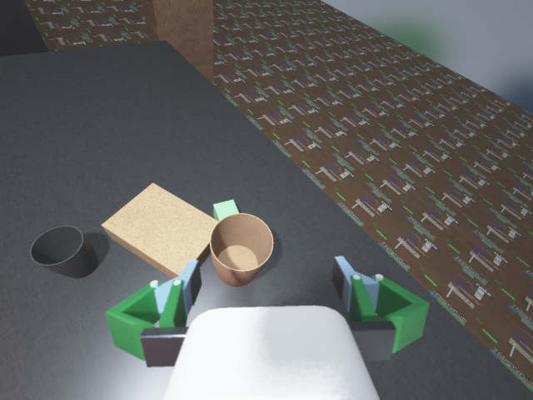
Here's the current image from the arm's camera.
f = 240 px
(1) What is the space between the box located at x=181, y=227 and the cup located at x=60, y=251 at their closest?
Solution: about 2.6 centimetres
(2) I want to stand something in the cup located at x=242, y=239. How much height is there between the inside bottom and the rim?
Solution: about 9.1 centimetres
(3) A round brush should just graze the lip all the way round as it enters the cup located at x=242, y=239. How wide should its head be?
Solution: about 8.4 centimetres
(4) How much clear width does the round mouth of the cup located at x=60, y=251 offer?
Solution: about 5.3 centimetres
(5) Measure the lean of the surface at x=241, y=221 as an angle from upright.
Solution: about 3°
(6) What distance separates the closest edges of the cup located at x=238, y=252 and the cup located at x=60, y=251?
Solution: about 16.3 centimetres
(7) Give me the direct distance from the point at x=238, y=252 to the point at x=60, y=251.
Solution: about 25.8 centimetres
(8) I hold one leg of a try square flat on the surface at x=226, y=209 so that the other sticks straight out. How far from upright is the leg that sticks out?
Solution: about 0°
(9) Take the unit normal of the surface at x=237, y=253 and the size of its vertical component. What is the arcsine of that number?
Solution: about 90°
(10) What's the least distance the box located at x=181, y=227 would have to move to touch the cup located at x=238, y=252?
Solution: about 0.9 centimetres
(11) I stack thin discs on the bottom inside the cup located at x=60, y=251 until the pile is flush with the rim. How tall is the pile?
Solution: about 7.0 centimetres
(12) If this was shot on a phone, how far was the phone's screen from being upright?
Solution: about 52°
